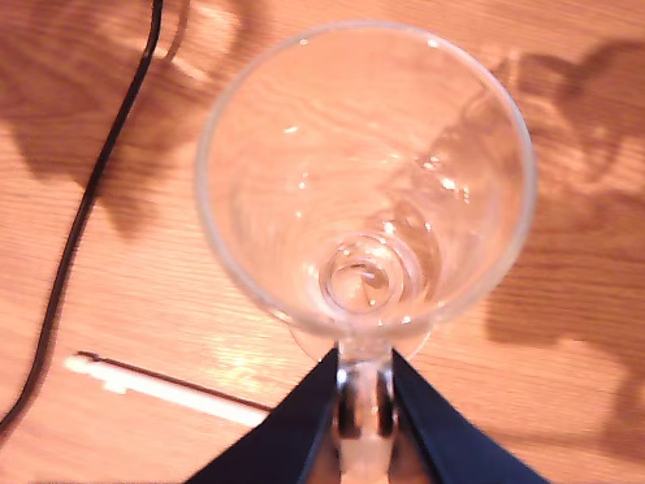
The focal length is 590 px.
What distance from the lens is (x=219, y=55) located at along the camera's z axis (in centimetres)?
28.9

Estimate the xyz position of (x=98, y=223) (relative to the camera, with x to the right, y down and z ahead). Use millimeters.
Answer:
(-109, -9, 297)

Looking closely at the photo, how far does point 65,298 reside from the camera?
0.978ft

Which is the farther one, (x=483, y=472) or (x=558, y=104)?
(x=558, y=104)

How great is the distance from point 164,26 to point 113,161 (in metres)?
0.071

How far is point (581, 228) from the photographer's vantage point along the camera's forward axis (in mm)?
260

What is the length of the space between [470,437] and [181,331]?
21.8 cm

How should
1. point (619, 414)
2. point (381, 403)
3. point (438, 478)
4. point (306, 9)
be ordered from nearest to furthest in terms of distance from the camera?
point (438, 478), point (381, 403), point (619, 414), point (306, 9)

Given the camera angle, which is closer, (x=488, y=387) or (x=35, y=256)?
(x=488, y=387)

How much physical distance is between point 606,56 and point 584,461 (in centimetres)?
18.0

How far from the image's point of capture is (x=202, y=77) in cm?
29.0

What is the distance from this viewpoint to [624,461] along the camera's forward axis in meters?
0.255

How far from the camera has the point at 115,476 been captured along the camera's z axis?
0.957 feet

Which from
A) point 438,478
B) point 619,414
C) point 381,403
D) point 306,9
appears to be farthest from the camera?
point 306,9

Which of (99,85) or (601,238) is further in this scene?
(99,85)

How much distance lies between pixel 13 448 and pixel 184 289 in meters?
0.116

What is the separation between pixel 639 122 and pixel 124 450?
283 mm

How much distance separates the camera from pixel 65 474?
0.296m

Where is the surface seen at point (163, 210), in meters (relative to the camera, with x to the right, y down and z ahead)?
(-0.077, -0.015, 0.291)

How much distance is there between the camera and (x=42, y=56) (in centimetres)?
30.3

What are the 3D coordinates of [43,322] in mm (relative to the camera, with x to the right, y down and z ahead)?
(-136, 39, 298)

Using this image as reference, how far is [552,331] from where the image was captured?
0.856 ft
